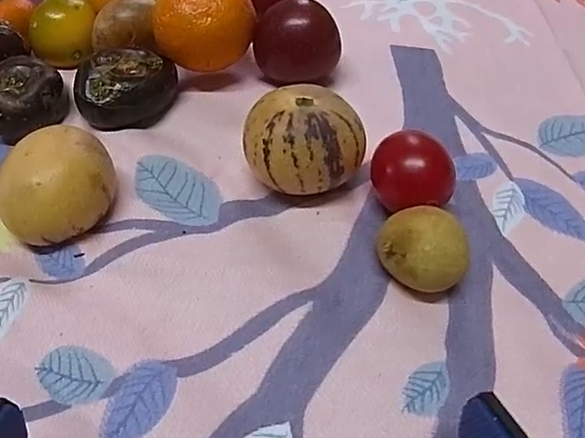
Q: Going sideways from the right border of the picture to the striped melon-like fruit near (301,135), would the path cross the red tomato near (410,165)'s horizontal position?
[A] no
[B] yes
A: B
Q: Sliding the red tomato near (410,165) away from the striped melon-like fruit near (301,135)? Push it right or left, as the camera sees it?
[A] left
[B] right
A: B
